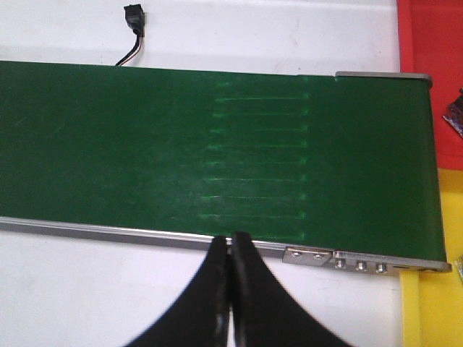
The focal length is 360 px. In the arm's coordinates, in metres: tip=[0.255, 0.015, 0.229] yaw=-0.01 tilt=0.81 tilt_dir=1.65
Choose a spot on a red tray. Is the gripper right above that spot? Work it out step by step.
Red tray: pixel (430, 23)
Going straight down, the gripper lands at: (258, 301)
Gap right in the image ≈ 0.206 m
Gap up in the image ≈ 0.295 m
Image right, in the arm's axes = (cos(yaw), sin(yaw)) = (cos(-0.01), sin(-0.01)) = (1.000, -0.010)
Image up, in the arm's axes = (-sin(yaw), cos(yaw)) = (0.010, 1.000)
Move = gap right * image right + gap up * image up = 0.206 * (1.000, -0.010) + 0.295 * (0.010, 1.000) = (0.209, 0.293) m
New position = tip + move = (0.255, 0.015) + (0.209, 0.293) = (0.464, 0.308) m
Length of the move = sqrt(0.209^2 + 0.293^2) = 0.360 m
Lined up (within 0.02 m)? 0.360 >= 0.02, so no
